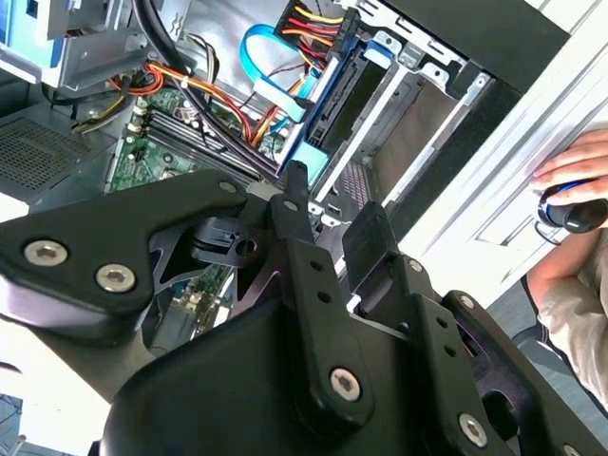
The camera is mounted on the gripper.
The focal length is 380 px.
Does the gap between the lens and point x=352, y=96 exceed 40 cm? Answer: Nope
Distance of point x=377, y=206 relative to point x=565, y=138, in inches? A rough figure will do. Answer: Approximately 14 in
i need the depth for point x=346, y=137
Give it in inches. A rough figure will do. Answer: Approximately 10 in
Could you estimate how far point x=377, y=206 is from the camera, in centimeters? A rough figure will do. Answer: Approximately 15 cm
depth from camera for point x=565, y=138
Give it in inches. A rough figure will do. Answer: Approximately 16 in
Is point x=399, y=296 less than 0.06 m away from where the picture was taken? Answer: Nope
